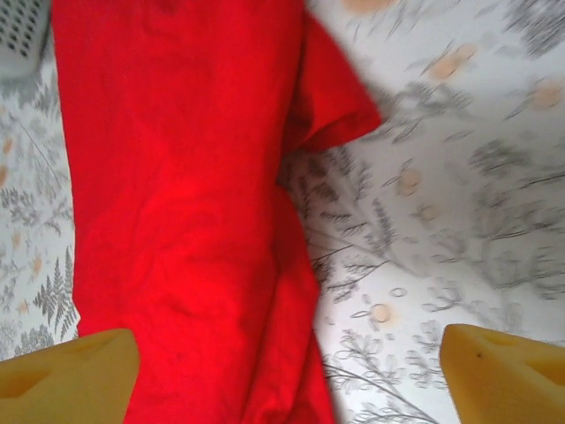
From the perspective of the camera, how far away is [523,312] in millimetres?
142

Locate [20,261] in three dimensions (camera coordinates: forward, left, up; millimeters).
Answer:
(359, 278, -52)

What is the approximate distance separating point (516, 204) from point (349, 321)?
95 mm

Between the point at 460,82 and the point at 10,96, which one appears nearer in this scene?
the point at 460,82

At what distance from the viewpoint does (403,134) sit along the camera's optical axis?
18.1cm

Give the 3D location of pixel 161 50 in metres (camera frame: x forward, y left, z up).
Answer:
(0.226, 0.082, 0.107)

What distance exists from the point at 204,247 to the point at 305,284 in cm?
5.5

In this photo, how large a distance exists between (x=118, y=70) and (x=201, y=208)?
0.482 feet

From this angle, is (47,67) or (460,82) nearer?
(460,82)

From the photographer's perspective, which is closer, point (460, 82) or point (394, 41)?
point (460, 82)

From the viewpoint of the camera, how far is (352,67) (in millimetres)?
200

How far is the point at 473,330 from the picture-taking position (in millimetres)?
84

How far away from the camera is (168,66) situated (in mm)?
220

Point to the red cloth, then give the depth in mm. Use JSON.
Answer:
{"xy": [177, 203], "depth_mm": 186}

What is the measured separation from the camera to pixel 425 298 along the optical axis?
6.37 inches

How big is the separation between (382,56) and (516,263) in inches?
5.03

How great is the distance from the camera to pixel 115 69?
0.251 metres

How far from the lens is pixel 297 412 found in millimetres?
172

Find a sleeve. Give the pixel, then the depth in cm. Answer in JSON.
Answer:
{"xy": [331, 97], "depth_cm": 18.0}
